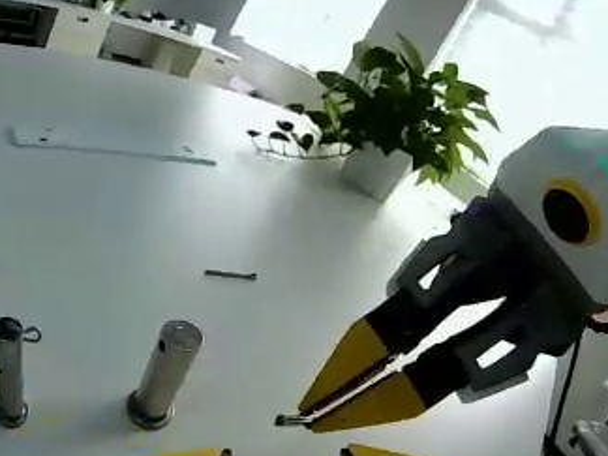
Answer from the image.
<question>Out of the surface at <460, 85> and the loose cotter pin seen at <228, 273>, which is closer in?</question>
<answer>The loose cotter pin seen at <228, 273></answer>
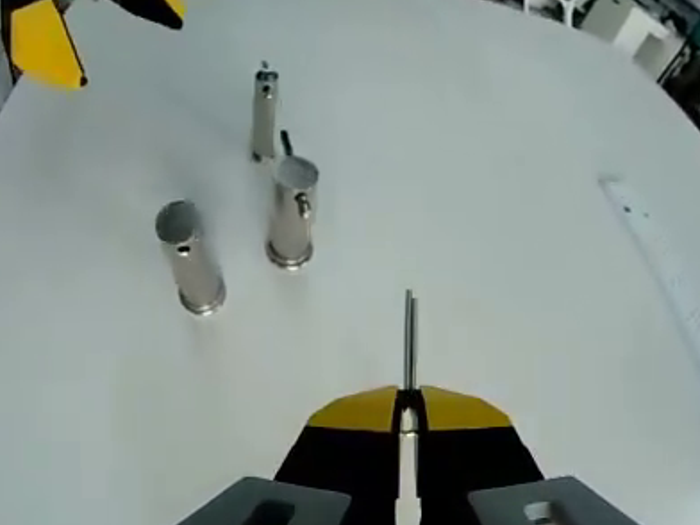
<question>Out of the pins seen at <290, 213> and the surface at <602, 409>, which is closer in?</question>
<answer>The pins seen at <290, 213></answer>
